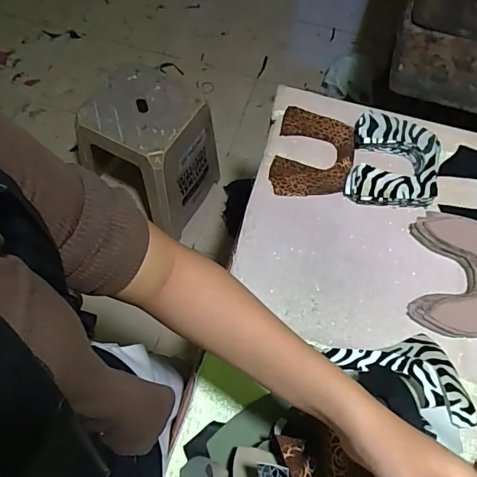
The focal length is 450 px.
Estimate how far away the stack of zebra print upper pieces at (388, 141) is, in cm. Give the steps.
Edge pixels: (344, 185), (437, 185)
Real span ≈ 14.9 cm
Apparent span = 437 - 344 = 93 px
Depth = focal length · real span / apparent span = 450 · 14.9 / 93 = 72.1 cm
